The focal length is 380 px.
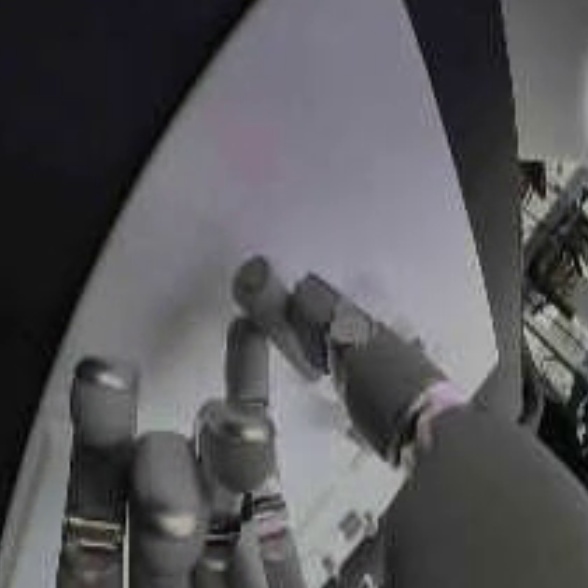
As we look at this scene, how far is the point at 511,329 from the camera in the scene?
1.197ft

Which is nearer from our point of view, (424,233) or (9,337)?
(9,337)

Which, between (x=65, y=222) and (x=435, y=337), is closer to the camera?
(x=65, y=222)

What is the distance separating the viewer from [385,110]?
5.81 inches

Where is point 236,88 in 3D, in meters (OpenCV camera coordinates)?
(-0.018, -0.052, 0.114)

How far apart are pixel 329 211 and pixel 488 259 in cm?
16.4

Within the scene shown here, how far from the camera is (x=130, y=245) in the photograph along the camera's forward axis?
0.116 metres

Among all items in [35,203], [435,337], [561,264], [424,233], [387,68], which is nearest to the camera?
[35,203]

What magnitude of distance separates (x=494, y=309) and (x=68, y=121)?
0.323 m

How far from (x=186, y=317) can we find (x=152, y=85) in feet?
0.215

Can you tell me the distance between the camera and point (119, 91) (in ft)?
0.333

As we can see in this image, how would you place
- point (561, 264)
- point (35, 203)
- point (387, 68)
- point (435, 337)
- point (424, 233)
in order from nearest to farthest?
point (35, 203) → point (387, 68) → point (424, 233) → point (435, 337) → point (561, 264)

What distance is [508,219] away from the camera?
253 mm

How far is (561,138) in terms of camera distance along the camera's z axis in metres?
0.297

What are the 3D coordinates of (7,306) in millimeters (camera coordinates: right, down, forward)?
(-92, -3, 103)

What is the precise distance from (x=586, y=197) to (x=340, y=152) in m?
1.409

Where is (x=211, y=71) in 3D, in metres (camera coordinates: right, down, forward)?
(-0.024, -0.054, 0.108)

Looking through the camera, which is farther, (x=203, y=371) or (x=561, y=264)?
(x=561, y=264)

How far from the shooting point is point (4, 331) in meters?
0.105

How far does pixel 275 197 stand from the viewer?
13.9 centimetres

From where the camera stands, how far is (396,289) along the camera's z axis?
20.2 centimetres

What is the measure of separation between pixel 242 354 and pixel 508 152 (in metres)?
0.194

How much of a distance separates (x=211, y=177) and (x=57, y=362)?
0.233 ft
